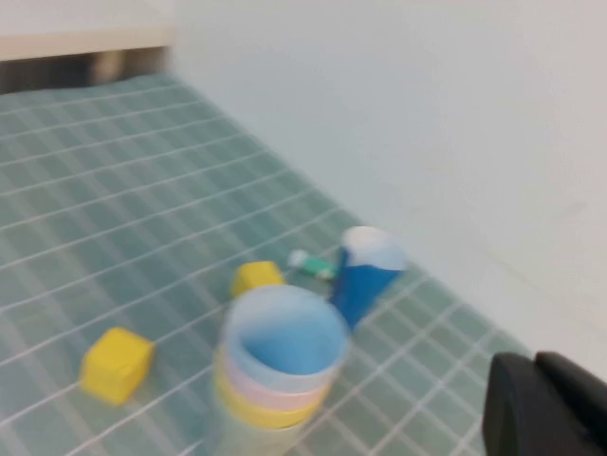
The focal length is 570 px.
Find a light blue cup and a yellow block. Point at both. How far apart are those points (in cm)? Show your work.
Light blue cup: at (289, 317), depth ~ 35.9 cm
Yellow block: at (117, 363), depth ~ 38.8 cm
Gap across the image ~ 12.1 cm
Depth gap = 38.8 - 35.9 = 2.9 cm
Total distance = sqrt(gap across the image**2 + depth gap**2) = sqrt(12.1**2 + 2.9**2) = 12.4 cm
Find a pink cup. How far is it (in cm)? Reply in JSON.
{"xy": [256, 393], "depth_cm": 32.0}
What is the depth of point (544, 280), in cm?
53.8
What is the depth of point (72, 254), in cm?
50.0
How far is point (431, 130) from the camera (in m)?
0.56
